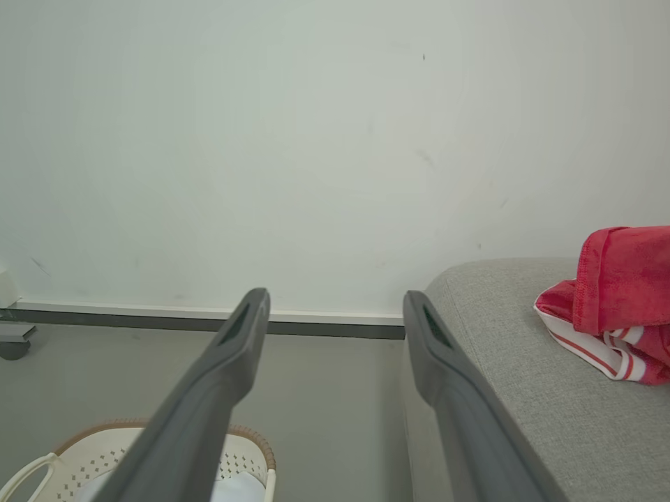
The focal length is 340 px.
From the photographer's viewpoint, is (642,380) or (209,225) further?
(209,225)

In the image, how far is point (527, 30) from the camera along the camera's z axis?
0.54 metres

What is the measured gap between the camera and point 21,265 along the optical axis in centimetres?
82.3

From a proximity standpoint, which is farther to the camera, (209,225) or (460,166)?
(209,225)

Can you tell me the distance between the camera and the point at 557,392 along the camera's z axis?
0.830 ft

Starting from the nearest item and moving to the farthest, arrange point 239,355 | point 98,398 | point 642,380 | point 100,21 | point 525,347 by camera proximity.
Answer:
point 239,355, point 642,380, point 525,347, point 100,21, point 98,398

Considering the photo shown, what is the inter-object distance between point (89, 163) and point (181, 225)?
0.693ft

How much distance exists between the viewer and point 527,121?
0.59m

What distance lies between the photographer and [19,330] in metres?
0.75

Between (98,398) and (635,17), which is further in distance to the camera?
(98,398)

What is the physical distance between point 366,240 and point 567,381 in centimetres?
49.0

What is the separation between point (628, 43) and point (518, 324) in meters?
0.53

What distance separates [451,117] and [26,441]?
3.166ft

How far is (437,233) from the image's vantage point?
695 mm

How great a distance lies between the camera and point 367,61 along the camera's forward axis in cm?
58.3

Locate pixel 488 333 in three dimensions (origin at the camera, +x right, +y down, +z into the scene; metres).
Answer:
(0.154, 0.084, 0.336)

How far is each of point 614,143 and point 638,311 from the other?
509 mm

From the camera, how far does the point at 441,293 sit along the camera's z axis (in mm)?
439

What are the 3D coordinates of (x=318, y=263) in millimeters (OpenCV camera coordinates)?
(-38, 29, 750)

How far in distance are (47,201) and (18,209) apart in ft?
0.29

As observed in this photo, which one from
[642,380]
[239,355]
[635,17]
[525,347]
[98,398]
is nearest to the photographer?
[239,355]

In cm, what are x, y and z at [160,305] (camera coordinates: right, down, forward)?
(-43.1, 13.6, 83.6)

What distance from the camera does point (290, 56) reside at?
0.59 meters
